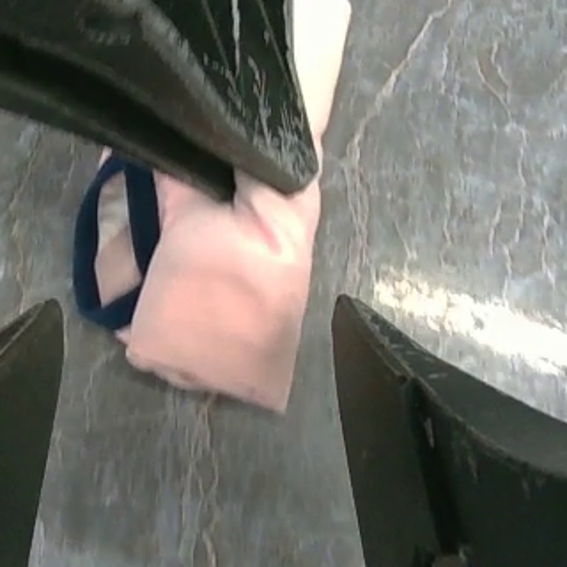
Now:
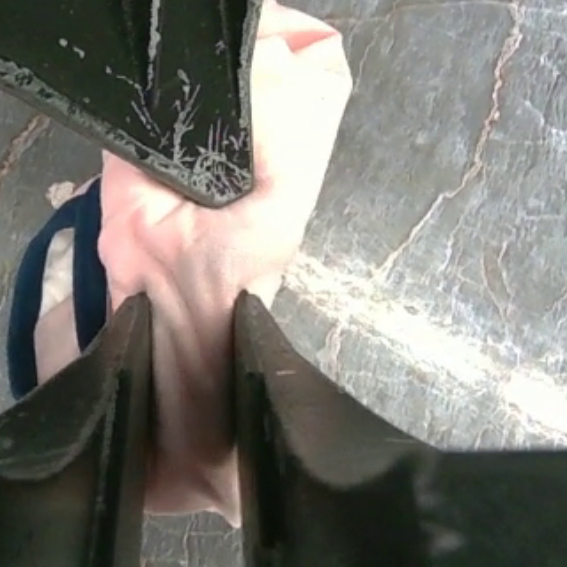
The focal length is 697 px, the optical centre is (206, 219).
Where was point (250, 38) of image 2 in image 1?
moved
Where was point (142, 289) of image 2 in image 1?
moved
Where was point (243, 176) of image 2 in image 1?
moved
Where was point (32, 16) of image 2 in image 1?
moved
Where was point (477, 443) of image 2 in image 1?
[498, 213]
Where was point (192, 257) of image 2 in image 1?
moved
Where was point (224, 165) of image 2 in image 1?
moved
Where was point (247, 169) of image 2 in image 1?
moved
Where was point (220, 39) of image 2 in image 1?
moved
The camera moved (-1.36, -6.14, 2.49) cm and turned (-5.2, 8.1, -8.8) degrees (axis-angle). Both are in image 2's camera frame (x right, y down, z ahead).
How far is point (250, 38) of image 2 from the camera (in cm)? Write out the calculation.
In image 1: it moved, so can't triangulate
Estimated depth ≈ 12.8 cm
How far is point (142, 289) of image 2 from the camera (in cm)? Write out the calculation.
In image 1: it moved, so can't triangulate
Estimated depth ≈ 14.4 cm
